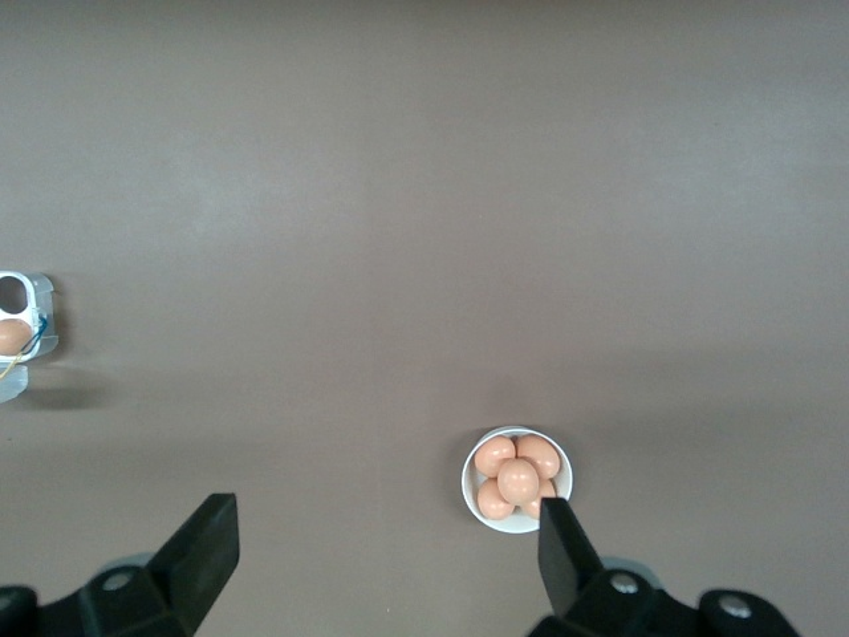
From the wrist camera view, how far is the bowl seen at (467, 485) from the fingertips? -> ~41.7 centimetres
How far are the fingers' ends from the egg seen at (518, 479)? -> ~37.9 centimetres
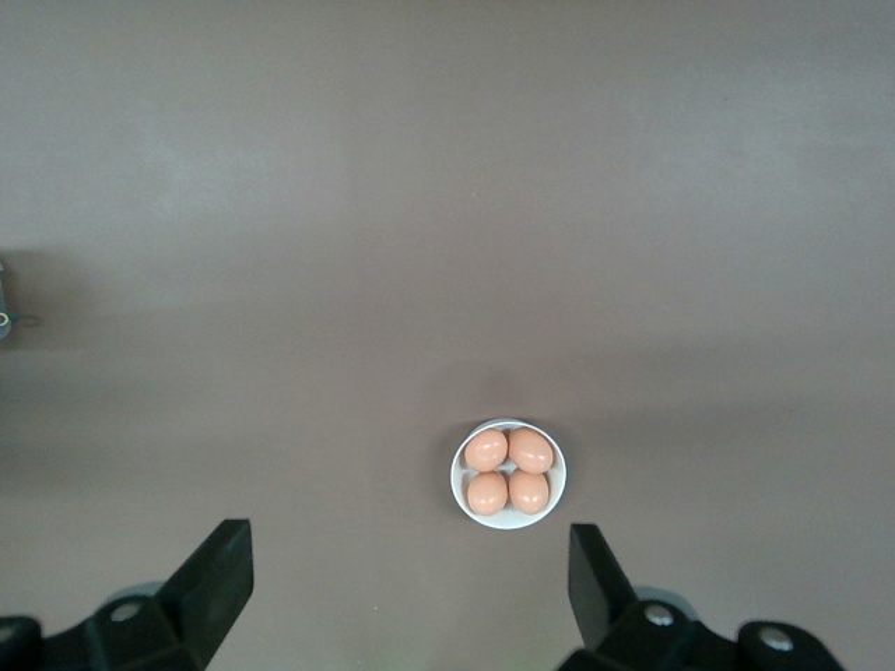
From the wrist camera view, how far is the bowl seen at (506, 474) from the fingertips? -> ~42.2 centimetres
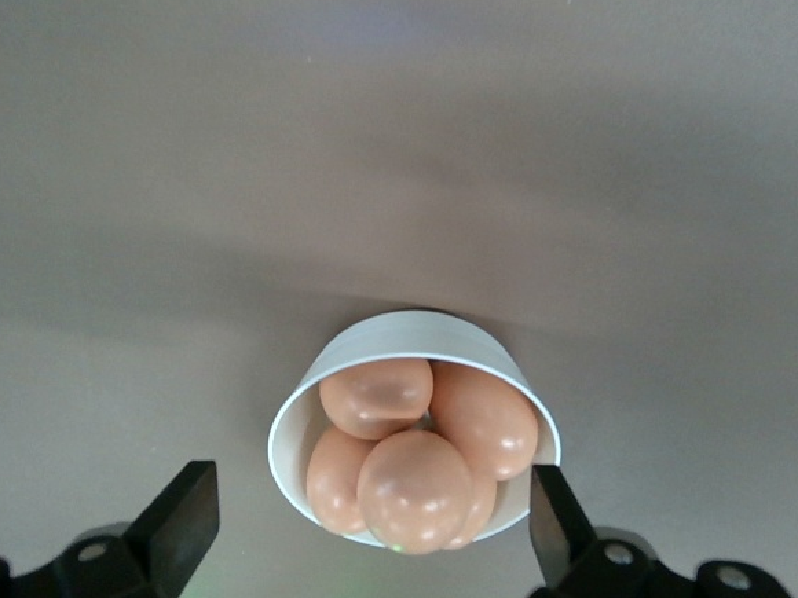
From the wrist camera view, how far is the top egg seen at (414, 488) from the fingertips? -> ~2.4 centimetres
